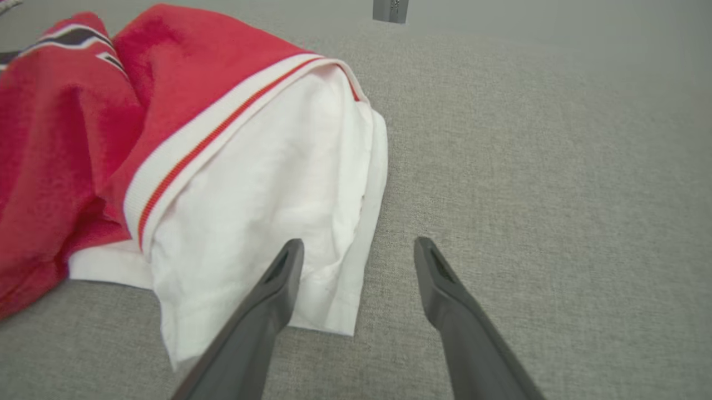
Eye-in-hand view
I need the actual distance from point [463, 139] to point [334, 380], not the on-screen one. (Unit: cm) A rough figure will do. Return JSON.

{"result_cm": 17}

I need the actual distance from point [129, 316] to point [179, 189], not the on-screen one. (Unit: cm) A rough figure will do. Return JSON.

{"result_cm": 8}

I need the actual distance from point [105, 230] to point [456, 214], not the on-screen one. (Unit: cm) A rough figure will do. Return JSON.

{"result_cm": 18}

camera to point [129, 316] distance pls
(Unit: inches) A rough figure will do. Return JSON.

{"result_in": 5}

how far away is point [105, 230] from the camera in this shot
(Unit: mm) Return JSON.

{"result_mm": 127}

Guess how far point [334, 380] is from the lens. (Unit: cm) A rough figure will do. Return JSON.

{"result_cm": 12}

